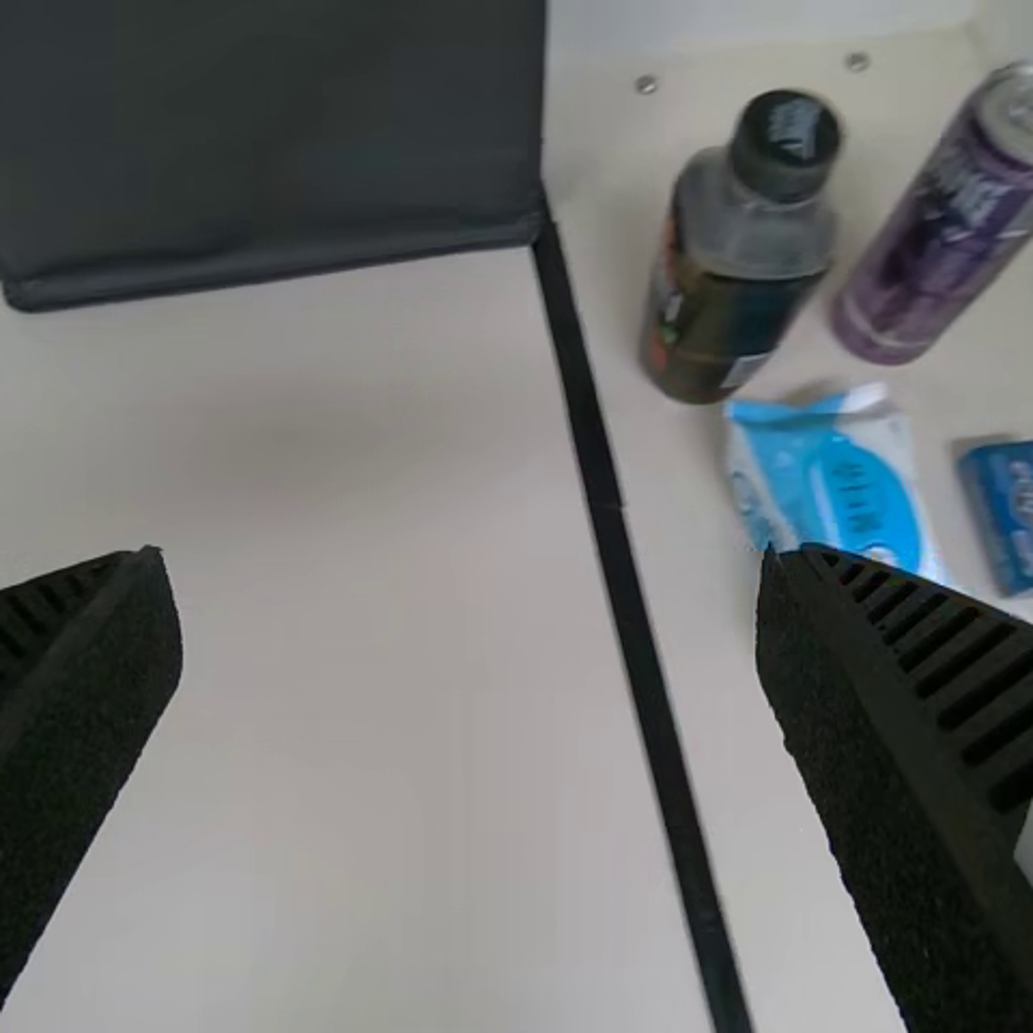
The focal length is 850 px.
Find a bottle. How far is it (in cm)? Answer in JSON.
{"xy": [745, 257], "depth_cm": 34.3}
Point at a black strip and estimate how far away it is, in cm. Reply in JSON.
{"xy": [715, 958], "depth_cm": 36.6}
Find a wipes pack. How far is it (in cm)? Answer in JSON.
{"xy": [821, 472], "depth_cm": 37.7}
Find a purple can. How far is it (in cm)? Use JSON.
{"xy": [1023, 145], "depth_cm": 32.9}
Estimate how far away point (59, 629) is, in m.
0.09
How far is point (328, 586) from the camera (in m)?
0.41
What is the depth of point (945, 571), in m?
0.43
